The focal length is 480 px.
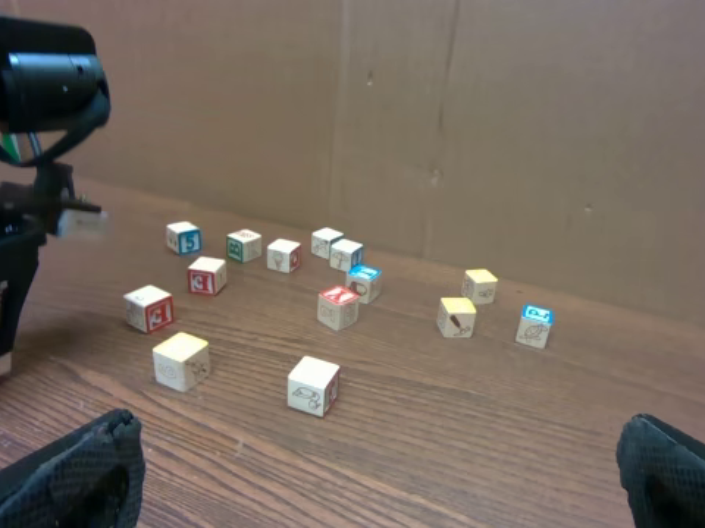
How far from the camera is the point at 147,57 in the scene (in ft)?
2.490

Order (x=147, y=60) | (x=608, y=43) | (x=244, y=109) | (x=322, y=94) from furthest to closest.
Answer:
(x=147, y=60) > (x=244, y=109) > (x=322, y=94) > (x=608, y=43)

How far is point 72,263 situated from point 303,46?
1.262 feet

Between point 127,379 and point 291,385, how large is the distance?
0.446 ft

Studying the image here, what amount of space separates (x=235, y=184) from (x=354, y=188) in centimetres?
20.7

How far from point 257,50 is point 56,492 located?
674mm

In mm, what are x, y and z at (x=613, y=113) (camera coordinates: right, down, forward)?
(287, -166, 500)

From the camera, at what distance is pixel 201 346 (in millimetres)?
386

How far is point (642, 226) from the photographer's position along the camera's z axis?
526 millimetres

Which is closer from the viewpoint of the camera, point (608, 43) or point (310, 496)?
point (310, 496)

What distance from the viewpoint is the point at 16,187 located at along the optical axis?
0.370 meters

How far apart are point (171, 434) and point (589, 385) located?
1.149ft

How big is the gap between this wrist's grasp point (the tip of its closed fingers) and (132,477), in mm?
51

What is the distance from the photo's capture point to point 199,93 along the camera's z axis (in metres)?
0.732

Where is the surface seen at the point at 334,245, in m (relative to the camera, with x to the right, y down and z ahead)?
(-0.021, -0.023, 0.591)

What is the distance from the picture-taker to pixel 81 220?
0.385 meters

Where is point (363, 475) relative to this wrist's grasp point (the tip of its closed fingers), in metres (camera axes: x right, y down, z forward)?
(0.000, 0.107, 0.223)

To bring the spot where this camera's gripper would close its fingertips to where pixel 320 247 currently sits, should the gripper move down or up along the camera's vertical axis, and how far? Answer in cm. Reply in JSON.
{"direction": "up", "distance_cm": 5.6}

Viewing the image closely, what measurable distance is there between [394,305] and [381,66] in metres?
0.297

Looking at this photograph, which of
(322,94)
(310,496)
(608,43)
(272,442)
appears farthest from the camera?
(322,94)

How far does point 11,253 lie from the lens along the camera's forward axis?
1.069 ft

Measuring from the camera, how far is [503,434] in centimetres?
35.6

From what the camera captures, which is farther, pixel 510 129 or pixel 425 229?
pixel 425 229

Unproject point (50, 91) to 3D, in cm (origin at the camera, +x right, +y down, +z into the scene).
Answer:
(-18.5, -10.7, 30.8)

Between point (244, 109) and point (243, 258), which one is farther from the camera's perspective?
point (244, 109)

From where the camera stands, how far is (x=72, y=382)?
15.16 inches

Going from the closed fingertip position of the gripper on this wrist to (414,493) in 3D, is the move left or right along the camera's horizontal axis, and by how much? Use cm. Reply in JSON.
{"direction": "right", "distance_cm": 3.3}
